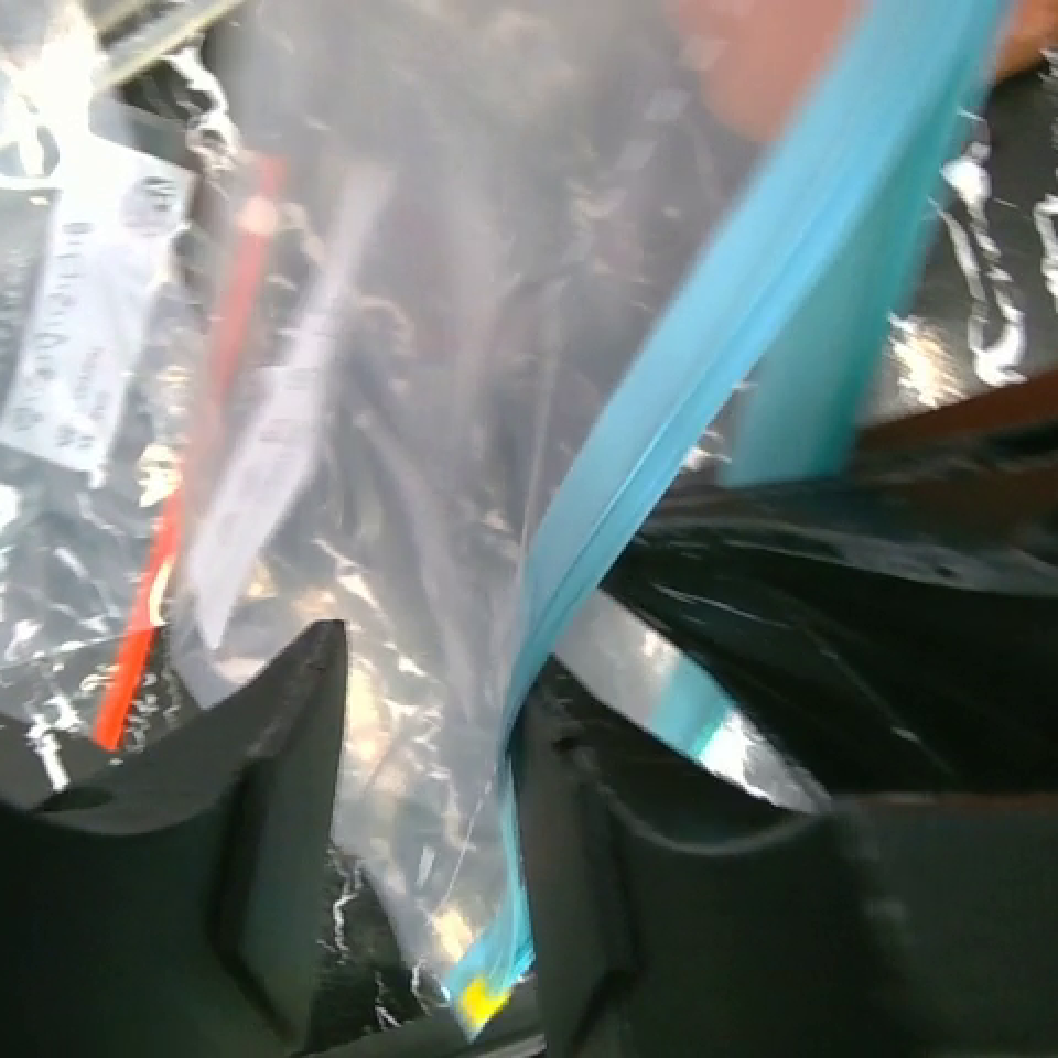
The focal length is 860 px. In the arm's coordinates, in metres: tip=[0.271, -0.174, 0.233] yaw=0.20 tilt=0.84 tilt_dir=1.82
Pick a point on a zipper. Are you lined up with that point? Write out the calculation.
Zipper: pixel (719, 333)
Spot straight below the gripper: (452, 566)
Gap right in the picture ≈ 0.034 m
Gap up in the picture ≈ 0.044 m
Picture right, in the arm's axes = (cos(yaw), sin(yaw)) = (cos(0.20), sin(0.20)) = (0.980, 0.199)
Picture up, in the arm's axes = (-sin(yaw), cos(yaw)) = (-0.199, 0.980)
Move = gap right × picture right + gap up × picture up = 0.034 × (0.980, 0.199) + 0.044 × (-0.199, 0.980) = (0.025, 0.050) m
Target = tip + move = (0.271, -0.174) + (0.025, 0.050) = (0.296, -0.124) m
Length of the move = √(0.025² + 0.050²) = 0.056 m
Lined up (within 0.02 m)? 0.056 ≥ 0.02, so no
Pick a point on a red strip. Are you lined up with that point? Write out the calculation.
Red strip: pixel (144, 620)
Spot straight below the gripper: (452, 566)
Gap right in the picture ≈ -0.137 m
Gap up in the picture ≈ -0.026 m
Picture right, in the arm's axes = (cos(yaw), sin(yaw)) = (cos(0.20), sin(0.20)) = (0.980, 0.199)
Picture up, in the arm's axes = (-sin(yaw), cos(yaw)) = (-0.199, 0.980)
Move = gap right × picture right + gap up × picture up = -0.137 × (0.980, 0.199) + (-0.026) × (-0.199, 0.980) = (-0.129, -0.053) m
Target = tip + move = (0.271, -0.174) + (-0.129, -0.053) = (0.142, -0.227) m
Length of the move = √((-0.129)² + (-0.053)²) = 0.139 m
Lined up (within 0.02 m)? 0.139 ≥ 0.02, so no
